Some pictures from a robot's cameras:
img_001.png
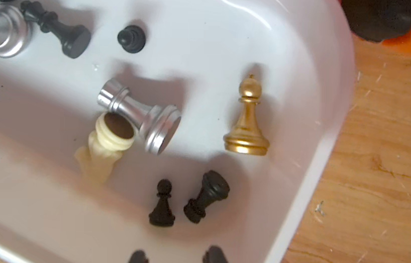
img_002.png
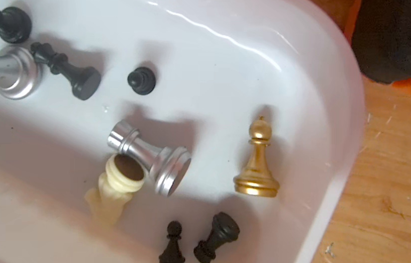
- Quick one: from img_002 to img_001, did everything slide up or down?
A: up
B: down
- A: up
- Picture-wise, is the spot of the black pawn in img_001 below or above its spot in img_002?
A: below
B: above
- B: above
